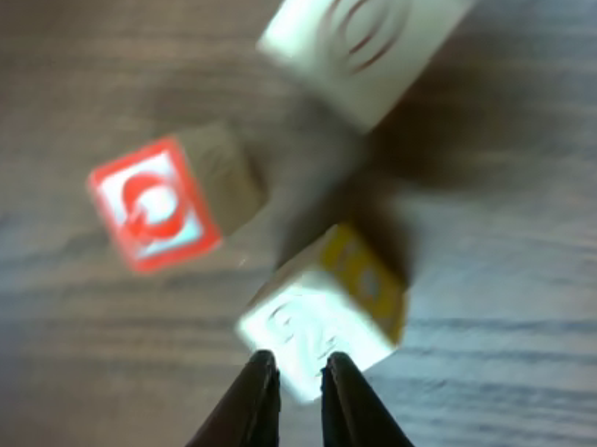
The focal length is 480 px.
Q1. In this wrist-cam shot, is the pale block near [376, 3] on the left or the right side of the fingers?
A1. Right

Q2. Does the TCP fall short of the pale block near [376, 3] after 0.45 inches along its heading? Answer yes or no.
A2. Yes

Q3. For the pale block near [376, 3], give the up-or-down offset from the gripper's boresight in the wrist image. I need it in inches. No need to be exact.
A3. 3 inches up

